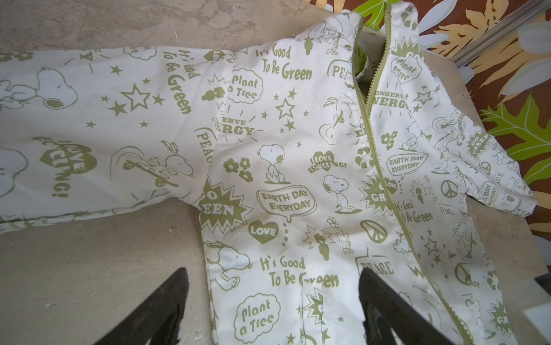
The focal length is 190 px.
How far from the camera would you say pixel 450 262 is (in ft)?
1.028

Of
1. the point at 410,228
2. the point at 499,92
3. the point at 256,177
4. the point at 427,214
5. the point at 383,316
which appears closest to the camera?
the point at 383,316

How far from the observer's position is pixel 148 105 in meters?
0.204

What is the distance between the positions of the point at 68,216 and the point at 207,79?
0.169 m

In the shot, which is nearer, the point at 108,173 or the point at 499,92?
the point at 108,173

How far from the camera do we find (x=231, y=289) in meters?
0.180

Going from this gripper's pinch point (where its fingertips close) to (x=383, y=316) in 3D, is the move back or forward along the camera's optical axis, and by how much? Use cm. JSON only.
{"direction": "back", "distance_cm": 1.9}

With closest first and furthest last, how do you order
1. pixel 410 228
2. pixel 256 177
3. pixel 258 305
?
pixel 258 305, pixel 256 177, pixel 410 228

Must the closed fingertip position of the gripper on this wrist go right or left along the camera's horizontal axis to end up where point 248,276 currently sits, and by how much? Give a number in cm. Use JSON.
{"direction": "left", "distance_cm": 2.5}

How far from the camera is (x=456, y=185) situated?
1.189 feet

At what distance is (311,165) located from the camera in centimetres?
25.7

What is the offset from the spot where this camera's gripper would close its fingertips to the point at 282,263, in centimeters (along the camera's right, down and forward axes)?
(0.9, 4.4, 11.5)

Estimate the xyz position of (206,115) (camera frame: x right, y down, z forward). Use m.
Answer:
(-0.076, -0.058, 0.217)

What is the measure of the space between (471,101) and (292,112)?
0.628 m

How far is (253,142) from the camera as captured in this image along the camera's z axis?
23.7 centimetres

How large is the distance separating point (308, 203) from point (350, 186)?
0.067 m

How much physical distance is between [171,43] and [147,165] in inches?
6.63

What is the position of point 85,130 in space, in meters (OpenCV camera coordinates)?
(-0.184, -0.037, 0.188)

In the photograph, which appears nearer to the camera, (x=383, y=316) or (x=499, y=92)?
(x=383, y=316)

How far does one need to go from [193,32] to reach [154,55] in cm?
8.9

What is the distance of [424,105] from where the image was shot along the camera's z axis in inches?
12.35

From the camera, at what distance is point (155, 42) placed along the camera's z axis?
9.64 inches

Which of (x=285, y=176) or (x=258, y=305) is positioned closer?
(x=258, y=305)

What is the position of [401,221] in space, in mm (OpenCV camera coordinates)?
(162, 61, 246)

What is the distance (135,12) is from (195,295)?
32.3cm

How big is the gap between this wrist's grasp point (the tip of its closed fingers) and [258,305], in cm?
12.2

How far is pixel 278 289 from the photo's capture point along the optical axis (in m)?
0.202
